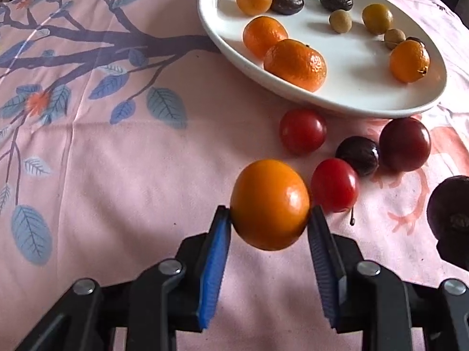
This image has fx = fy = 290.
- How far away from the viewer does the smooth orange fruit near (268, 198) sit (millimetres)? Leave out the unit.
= 111
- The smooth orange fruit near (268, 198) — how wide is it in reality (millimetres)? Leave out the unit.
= 32
